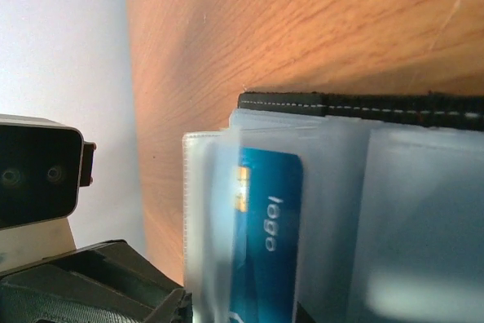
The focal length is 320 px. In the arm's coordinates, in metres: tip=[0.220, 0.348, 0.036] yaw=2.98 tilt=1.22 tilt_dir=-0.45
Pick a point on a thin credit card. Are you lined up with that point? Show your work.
Thin credit card: pixel (263, 301)
Spot straight below the gripper: (297, 289)
Gap right in the image ≈ 0.024 m (measured in the arm's xy plane; from this camera angle, the point appears left of the landing spot)
Gap up in the image ≈ 0.014 m (measured in the arm's xy plane; from this camera angle, the point appears below the landing spot)
Image right, in the arm's axes = (cos(yaw), sin(yaw)) = (cos(2.98), sin(2.98)) = (-0.987, 0.161)
Image up, in the arm's axes = (-sin(yaw), cos(yaw)) = (-0.161, -0.987)
Move = gap right × image right + gap up × image up = 0.024 × (-0.987, 0.161) + 0.014 × (-0.161, -0.987) = (-0.026, -0.010) m
Goal = tip + move = (0.220, 0.348) + (-0.026, -0.010) = (0.194, 0.338) m
Length of the move = √((-0.026)² + (-0.010)²) = 0.028 m
Lined up (within 0.02 m)? 0.028 ≥ 0.02, so no
